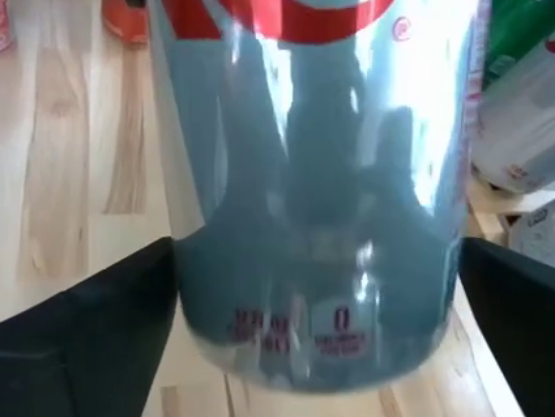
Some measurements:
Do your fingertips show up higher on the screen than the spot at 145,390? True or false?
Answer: True.
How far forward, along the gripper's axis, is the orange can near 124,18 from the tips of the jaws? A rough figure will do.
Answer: The orange can near 124,18 is 31 centimetres ahead.
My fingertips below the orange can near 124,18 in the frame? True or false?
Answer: True.
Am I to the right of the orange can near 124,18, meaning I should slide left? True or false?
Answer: True.
